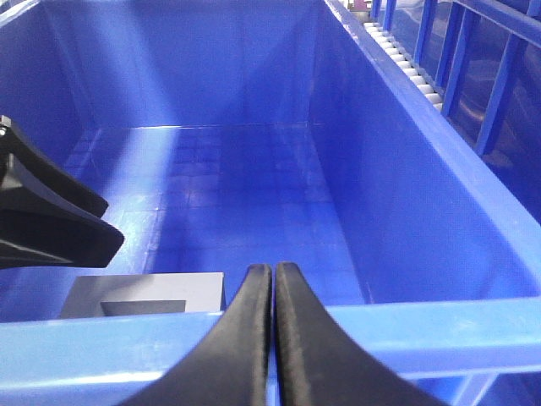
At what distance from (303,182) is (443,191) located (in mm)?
265

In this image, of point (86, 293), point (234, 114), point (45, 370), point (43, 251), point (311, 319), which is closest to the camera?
point (311, 319)

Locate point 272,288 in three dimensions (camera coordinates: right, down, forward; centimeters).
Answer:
(0.1, 2.5, 10.6)

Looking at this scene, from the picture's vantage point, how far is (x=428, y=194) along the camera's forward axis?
22.5 cm

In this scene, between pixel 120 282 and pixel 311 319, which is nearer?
pixel 311 319

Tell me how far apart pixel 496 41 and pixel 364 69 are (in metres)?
0.236

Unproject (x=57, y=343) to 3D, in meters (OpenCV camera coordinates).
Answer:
(-0.063, 0.045, 0.124)

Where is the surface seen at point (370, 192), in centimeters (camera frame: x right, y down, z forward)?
(7.6, 0.2, 31.8)

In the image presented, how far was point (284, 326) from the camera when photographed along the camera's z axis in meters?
0.089

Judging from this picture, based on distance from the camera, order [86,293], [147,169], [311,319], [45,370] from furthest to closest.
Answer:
[147,169] → [86,293] → [45,370] → [311,319]

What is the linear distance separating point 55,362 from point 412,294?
194 millimetres

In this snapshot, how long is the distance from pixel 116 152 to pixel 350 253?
319 mm

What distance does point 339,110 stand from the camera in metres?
0.408

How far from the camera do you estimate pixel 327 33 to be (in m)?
0.455

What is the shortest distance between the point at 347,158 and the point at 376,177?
7.8cm

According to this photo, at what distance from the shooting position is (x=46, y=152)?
46.1 centimetres

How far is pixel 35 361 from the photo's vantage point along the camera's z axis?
0.119 metres

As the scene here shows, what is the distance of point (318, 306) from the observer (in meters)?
0.092

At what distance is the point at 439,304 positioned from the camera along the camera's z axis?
0.138 meters

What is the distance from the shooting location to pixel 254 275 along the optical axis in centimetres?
10.8

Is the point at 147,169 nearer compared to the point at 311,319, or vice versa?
the point at 311,319

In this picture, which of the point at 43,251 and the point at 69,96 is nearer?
the point at 43,251

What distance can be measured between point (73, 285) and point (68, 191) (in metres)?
0.057
